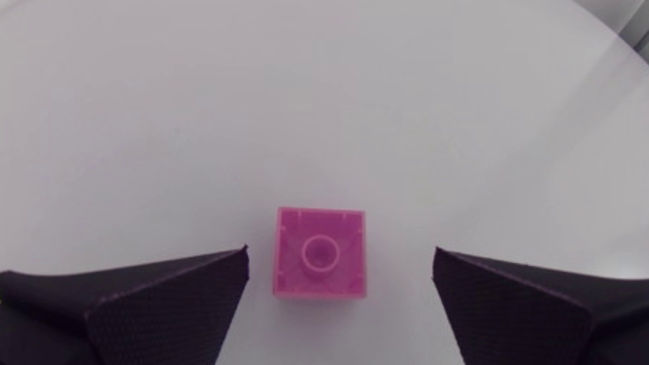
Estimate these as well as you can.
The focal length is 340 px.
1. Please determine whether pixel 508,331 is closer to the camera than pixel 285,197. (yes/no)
Yes
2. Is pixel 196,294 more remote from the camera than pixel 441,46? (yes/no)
No
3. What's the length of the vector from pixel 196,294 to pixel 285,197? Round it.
7 centimetres
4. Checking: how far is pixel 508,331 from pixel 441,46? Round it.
18 centimetres
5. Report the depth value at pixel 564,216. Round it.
15 centimetres
